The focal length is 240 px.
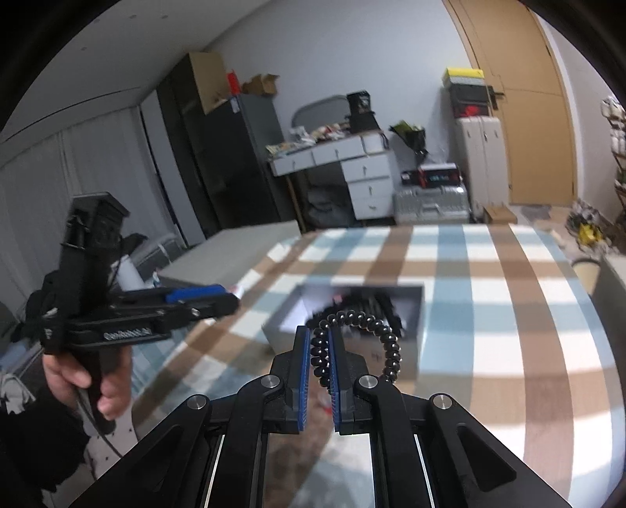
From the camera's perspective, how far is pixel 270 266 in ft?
1.952

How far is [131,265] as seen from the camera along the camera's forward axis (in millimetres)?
992

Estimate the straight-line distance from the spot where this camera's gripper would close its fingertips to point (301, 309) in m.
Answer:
0.230

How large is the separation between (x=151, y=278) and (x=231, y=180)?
135.2 centimetres

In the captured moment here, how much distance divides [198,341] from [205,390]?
0.430ft

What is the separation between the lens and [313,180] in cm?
221.9

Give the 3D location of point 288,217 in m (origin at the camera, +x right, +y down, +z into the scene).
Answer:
(-0.278, -0.497, 2.163)

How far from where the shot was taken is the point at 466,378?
0.665 ft

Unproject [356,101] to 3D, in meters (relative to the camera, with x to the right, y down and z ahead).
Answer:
(0.252, -1.161, 1.341)

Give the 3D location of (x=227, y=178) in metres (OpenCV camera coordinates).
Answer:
(-0.888, -0.900, 2.092)

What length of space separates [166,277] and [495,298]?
834 millimetres

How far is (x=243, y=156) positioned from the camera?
186.1cm

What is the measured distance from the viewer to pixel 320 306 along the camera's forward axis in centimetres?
35.3

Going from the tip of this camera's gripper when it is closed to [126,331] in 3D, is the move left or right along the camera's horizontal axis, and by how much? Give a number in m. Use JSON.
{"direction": "left", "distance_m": 0.118}

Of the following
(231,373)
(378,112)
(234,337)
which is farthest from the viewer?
(378,112)

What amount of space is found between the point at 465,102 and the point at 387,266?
4.827 ft

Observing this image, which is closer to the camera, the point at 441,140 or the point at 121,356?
the point at 121,356

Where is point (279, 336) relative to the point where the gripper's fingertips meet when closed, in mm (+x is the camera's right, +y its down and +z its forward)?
(-48, 40, 144)

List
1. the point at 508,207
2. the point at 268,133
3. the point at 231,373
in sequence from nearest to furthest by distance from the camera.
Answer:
the point at 231,373 < the point at 508,207 < the point at 268,133

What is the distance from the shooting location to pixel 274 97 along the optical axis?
1893 millimetres

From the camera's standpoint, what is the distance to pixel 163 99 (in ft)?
6.156

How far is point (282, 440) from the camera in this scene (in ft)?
0.662

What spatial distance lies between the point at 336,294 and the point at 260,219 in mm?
2015

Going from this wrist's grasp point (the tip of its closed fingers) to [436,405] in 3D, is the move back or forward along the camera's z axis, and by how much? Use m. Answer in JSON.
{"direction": "back", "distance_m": 0.069}

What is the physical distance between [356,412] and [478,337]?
0.835 ft

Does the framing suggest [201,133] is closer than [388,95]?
No

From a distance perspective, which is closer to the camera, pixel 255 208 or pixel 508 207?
pixel 508 207
